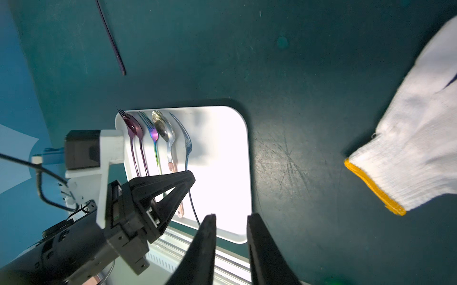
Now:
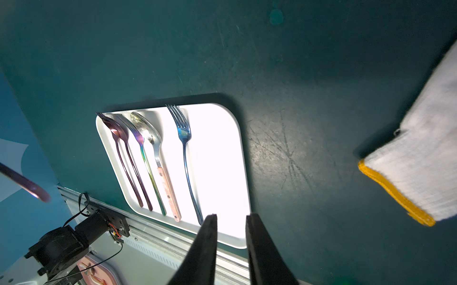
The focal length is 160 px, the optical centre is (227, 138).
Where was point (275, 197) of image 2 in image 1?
[274, 192]
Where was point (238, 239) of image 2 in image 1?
[237, 235]
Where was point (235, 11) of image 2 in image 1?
[250, 36]
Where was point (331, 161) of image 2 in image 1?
[323, 160]
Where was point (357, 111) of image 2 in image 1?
[343, 118]
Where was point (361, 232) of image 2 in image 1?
[348, 225]
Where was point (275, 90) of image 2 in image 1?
[278, 98]
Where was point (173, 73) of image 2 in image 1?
[193, 80]
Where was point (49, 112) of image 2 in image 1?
[68, 108]
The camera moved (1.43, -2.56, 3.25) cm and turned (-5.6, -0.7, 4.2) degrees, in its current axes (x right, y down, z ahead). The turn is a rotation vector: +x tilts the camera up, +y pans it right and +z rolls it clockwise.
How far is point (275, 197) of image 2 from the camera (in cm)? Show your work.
Same point in image 1: (274, 192)
Lens distortion: small
With the camera's turn undone = (274, 192) rotated by (5.6, 0.7, -4.2) degrees = (278, 172)
Parallax in y = 172 - 197 = -25 px
Pixels from centre = 172 - 138 = 34 px
Depth = (focal length · move down - pixels from centre · move ahead) / parallax = (160 · (-2.56) - 34 · 3.25) / (-25) = (-409.6 - 110.5) / (-25) = -520.1 / (-25) = 20.8 cm
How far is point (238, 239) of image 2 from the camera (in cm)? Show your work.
Same point in image 1: (237, 235)
Lens distortion: small, but non-square pixels can throw off triangulation
Depth ≈ 26.1 cm
